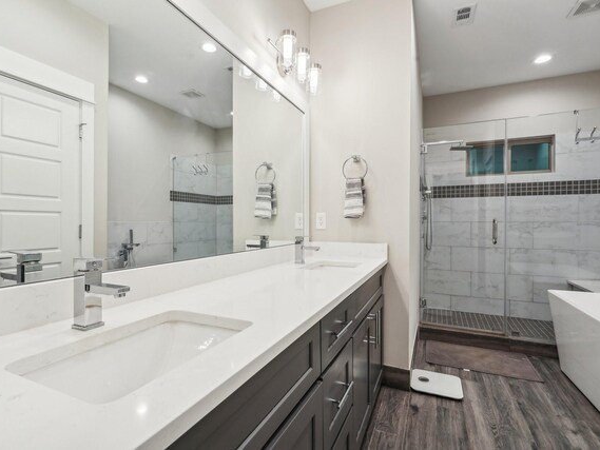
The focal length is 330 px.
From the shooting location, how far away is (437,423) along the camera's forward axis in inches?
73.6

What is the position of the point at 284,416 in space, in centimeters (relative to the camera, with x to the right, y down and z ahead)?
(-4, 44, 76)

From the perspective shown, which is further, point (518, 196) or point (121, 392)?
point (518, 196)

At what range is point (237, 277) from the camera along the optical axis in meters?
1.51

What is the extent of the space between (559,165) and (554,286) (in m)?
1.17

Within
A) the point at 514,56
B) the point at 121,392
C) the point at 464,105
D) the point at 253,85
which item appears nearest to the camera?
the point at 121,392

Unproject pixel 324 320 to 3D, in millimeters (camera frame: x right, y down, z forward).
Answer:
(74, 296, 1031)

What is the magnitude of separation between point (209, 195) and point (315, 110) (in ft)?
4.54

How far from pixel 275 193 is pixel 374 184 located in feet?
2.34

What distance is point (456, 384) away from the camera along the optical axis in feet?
7.56

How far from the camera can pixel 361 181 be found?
2.27 metres

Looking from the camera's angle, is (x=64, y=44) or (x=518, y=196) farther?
(x=518, y=196)

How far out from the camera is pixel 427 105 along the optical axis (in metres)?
4.09

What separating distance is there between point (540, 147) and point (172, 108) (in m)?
3.58

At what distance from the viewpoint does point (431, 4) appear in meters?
2.41

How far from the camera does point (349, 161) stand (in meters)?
2.37

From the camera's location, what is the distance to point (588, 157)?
3204 mm

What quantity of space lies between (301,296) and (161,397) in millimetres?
677

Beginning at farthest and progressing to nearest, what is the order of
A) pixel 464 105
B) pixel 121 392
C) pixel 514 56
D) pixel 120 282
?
pixel 464 105, pixel 514 56, pixel 120 282, pixel 121 392

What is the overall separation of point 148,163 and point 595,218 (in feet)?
12.7

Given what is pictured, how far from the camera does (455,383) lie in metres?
2.32

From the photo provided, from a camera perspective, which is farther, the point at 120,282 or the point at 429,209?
the point at 429,209

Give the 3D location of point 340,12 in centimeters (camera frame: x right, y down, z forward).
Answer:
(29, -153, 241)
